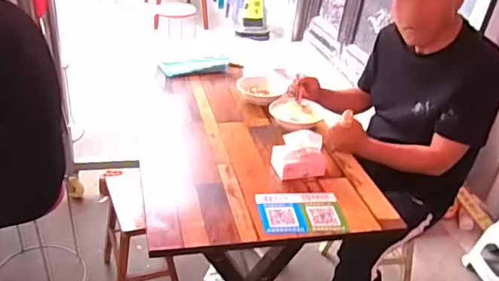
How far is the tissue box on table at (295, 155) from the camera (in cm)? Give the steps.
Opposite edges: (270, 159), (326, 159)
Real size ≈ 14.5 cm
Size in the image = 326 - 270 = 56 px
Focal length ≈ 470 px
Distance from the camera = focal length * real size / size in the image = 470 * 14.5 / 56 = 121.7 cm
